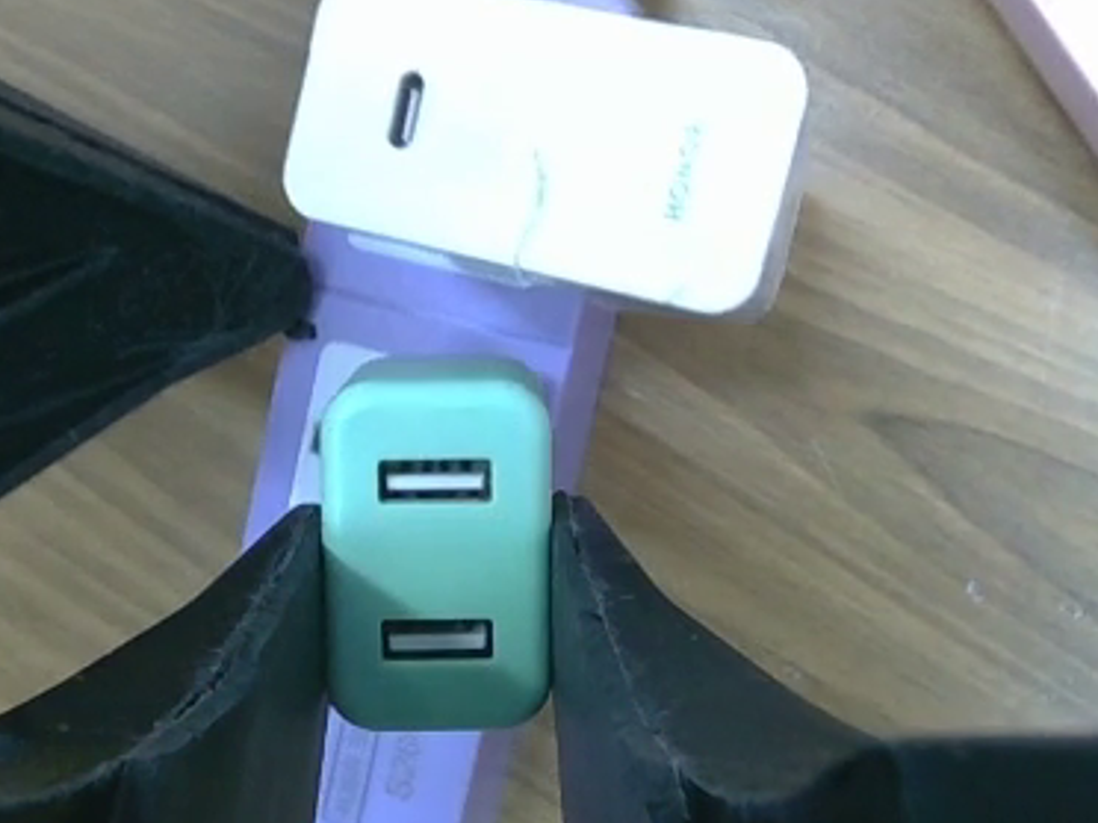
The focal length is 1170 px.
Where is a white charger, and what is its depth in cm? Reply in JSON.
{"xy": [526, 137], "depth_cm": 12.7}
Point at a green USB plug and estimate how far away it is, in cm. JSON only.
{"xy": [435, 443], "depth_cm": 13.2}
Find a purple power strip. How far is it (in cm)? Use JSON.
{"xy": [408, 800], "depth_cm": 19.1}
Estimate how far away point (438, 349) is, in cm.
18.8
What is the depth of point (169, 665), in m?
0.094
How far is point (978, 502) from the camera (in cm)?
19.6
